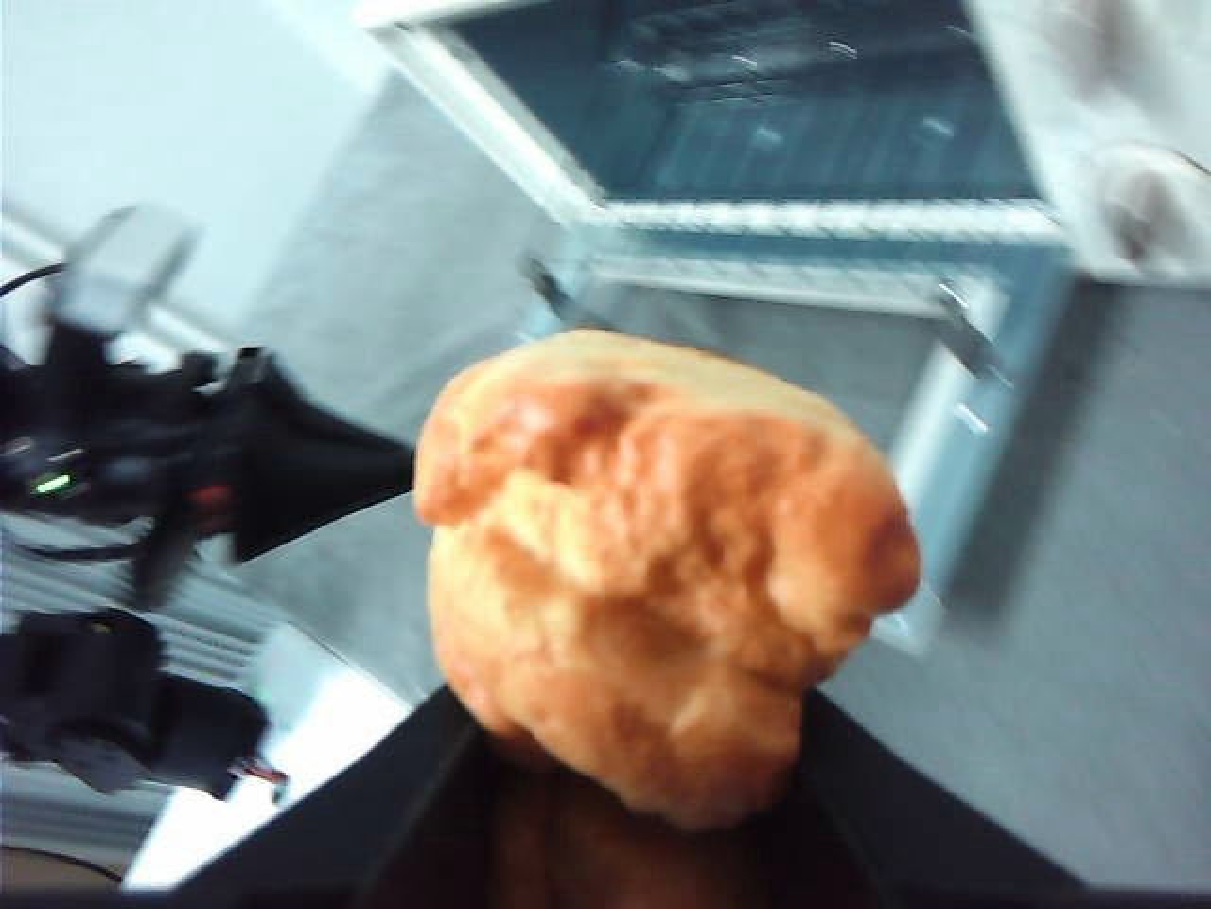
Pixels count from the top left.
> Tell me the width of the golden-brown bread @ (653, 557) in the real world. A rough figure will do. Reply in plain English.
About 5 centimeters.
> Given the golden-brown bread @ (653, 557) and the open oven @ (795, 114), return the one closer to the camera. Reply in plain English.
Closer: the golden-brown bread
